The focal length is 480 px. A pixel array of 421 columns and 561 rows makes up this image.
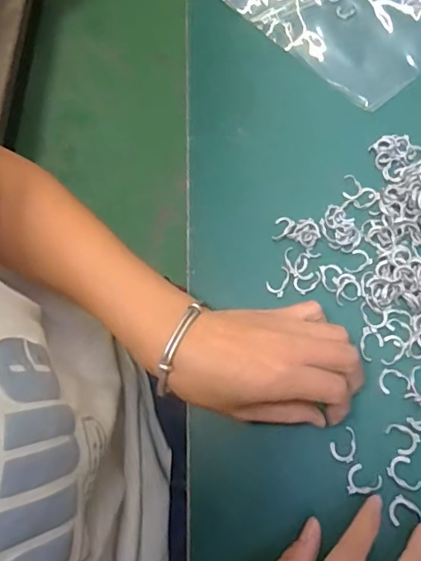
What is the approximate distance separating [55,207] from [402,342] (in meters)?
0.264

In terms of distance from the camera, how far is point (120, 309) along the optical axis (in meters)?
0.346

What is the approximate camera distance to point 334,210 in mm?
379

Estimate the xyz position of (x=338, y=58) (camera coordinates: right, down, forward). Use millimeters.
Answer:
(121, -213, 414)

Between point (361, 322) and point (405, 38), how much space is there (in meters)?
0.274

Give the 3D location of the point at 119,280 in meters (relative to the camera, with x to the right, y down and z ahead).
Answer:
(-0.058, -0.005, 0.350)

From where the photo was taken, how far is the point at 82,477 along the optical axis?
0.920ft

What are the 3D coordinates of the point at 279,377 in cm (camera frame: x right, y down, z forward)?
(4.2, 5.1, 28.8)

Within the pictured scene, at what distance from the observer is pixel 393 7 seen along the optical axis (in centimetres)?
42.2

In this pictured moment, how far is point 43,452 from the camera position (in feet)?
0.826

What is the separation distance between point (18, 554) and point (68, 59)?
1.395m

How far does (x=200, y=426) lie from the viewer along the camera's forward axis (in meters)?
0.418

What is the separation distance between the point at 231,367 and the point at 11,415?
11.3 cm

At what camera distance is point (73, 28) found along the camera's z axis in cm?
138.9

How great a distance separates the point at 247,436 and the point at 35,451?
19.7 centimetres

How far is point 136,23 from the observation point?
1342mm

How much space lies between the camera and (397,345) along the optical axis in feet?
1.139
